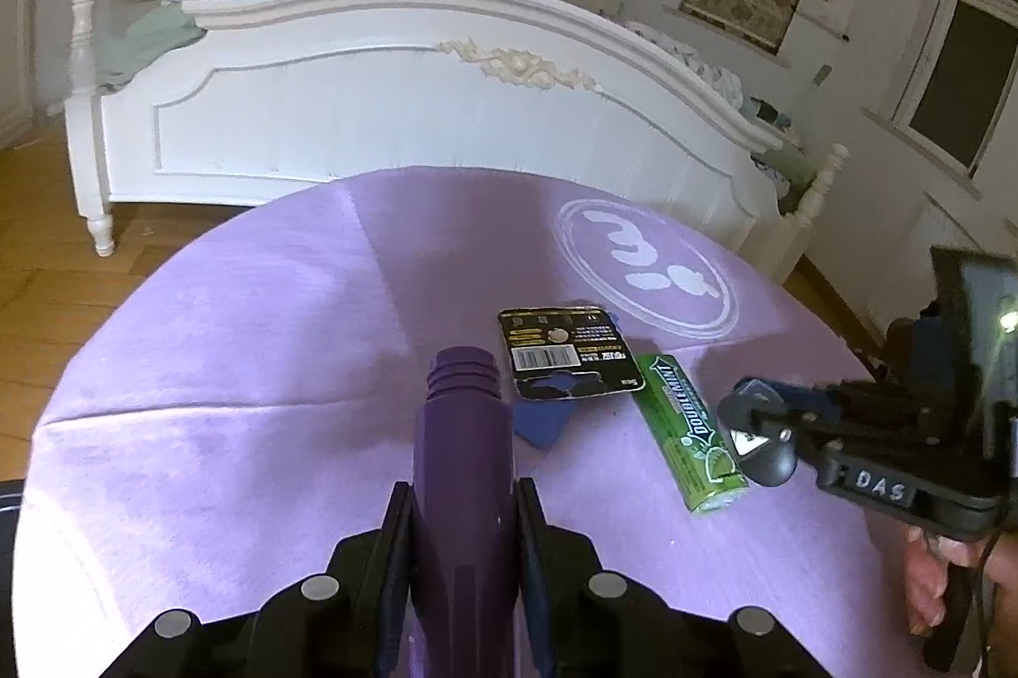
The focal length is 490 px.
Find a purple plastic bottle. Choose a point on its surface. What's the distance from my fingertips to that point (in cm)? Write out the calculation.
Where the fingertips would meet: pixel (462, 503), depth ≈ 13.1 cm
Purple plastic bottle: pixel (466, 481), depth ≈ 10.4 cm
Forward = object depth - fingertip depth = 10.4 - 13.1 = -2.7 cm
Right of the fingertips ≈ 0.1 cm
Down from the fingertips ≈ -1.2 cm
Total distance = sqrt(forward^2 + right^2 + down^2) = sqrt((-2.7)^2 + 0.1^2 + (-1.2)^2) = 3.0 cm
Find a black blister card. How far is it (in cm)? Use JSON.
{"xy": [567, 350], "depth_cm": 22.4}
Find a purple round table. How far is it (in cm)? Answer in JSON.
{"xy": [238, 338], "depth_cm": 18.8}
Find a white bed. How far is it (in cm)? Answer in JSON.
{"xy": [397, 100], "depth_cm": 84.9}
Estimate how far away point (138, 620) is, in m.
0.103
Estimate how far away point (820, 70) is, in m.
1.600
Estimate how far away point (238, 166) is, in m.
0.907
